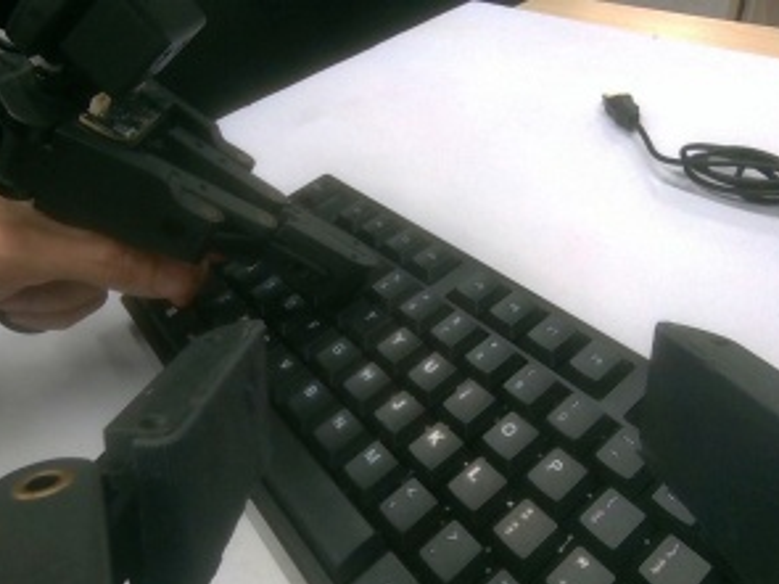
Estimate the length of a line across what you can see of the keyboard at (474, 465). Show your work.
True span ≈ 12.8 cm
Endpoints: (306, 580), (638, 355)
Span in pixels = sqrt((638 - 306)^2 + (580 - 355)^2) = 401 px
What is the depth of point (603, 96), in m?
0.355
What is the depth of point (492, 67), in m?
0.429
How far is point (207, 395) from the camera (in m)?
0.077
